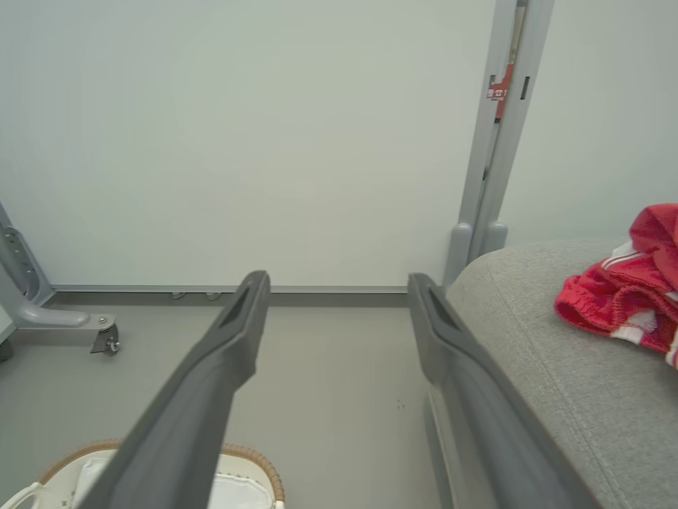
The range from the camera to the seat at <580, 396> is 10.3 inches.
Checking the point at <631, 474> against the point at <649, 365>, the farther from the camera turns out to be the point at <649, 365>.
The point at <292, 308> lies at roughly 32.7 inches from the camera.
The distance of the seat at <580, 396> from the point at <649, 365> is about 2.2 inches.
